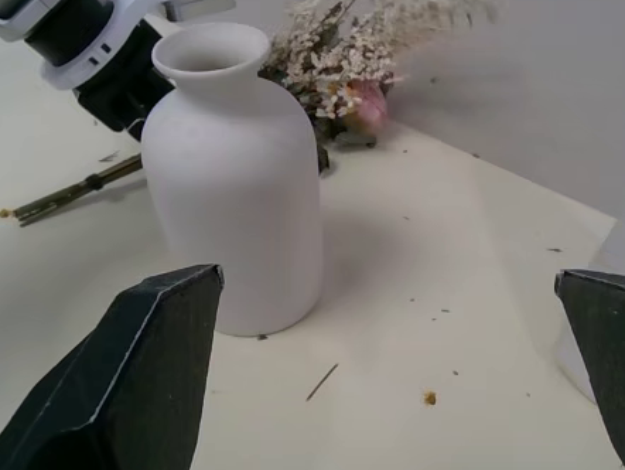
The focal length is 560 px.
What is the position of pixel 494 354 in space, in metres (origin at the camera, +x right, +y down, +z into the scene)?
(0.092, 0.061, 0.280)

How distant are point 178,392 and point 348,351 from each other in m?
0.211

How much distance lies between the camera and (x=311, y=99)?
0.391 m

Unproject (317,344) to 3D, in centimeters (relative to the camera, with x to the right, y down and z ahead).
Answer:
(0.3, 5.6, 28.9)

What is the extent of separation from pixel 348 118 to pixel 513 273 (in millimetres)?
162

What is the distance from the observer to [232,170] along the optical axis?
23.0 cm

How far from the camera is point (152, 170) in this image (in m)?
0.243

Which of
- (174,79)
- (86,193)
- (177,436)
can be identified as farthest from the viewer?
(86,193)

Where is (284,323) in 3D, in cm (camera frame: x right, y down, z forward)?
(-1.4, 4.6, 29.1)

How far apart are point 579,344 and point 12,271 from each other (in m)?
0.329

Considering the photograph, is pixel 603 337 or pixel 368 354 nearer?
pixel 603 337

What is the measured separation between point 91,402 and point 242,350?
9.12 inches

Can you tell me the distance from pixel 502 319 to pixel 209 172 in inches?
6.80

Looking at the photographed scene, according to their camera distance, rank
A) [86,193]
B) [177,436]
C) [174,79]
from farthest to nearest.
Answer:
[86,193], [174,79], [177,436]

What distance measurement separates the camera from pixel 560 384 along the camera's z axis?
0.265 meters

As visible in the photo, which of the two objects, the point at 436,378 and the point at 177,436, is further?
the point at 436,378

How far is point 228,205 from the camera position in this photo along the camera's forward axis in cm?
23.9

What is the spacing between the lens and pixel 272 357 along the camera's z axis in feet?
0.937

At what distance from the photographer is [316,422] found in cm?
25.8

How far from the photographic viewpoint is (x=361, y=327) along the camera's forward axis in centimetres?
29.6

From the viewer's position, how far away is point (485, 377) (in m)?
0.270

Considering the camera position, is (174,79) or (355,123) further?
(355,123)

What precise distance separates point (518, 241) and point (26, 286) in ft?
0.956
